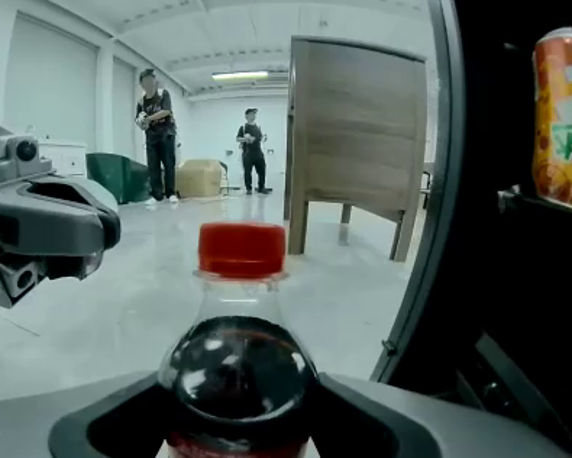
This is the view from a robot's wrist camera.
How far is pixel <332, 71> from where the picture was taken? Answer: Approximately 66.8 centimetres
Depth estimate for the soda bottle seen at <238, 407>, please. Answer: Approximately 6.9 centimetres
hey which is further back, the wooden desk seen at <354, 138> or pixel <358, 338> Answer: The wooden desk seen at <354, 138>
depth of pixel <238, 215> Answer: Approximately 160.3 centimetres
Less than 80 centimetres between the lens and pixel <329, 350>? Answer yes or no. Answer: Yes
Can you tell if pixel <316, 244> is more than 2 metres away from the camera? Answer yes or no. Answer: No
